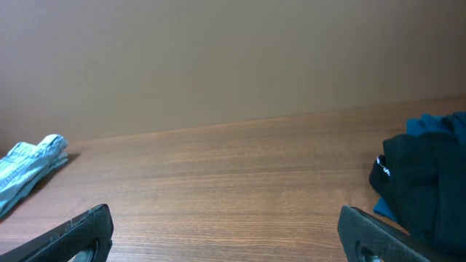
Query: What left-right shift would put the TCP in line with the black cloth near (423,188)?
Options: right by 9.0 in | left by 9.0 in
Result: right by 9.0 in
Query: How far should the end effector advance along its axis to be level with the black cloth near (423,188)?
Options: 3.4 in | 6.1 in
Result: 6.1 in
